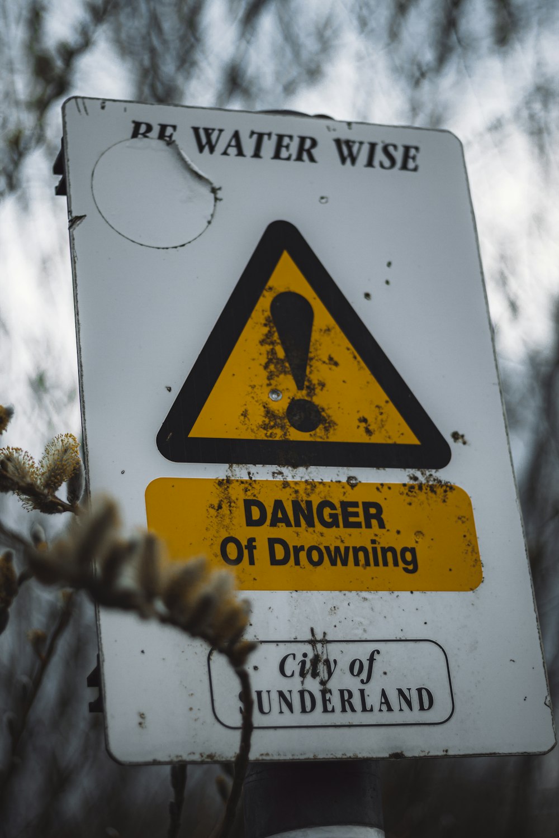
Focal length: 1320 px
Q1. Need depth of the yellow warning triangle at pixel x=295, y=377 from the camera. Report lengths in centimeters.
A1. Around 95.6cm.

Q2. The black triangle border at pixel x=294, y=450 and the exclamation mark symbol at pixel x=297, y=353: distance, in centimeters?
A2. That's roughly 8.2cm.

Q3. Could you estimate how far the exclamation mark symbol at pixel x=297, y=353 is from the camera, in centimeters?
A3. Approximately 96.6cm.

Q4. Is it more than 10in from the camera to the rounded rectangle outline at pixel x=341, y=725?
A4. yes

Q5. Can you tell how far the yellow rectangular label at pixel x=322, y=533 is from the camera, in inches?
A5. Somewhere near 35.6in.

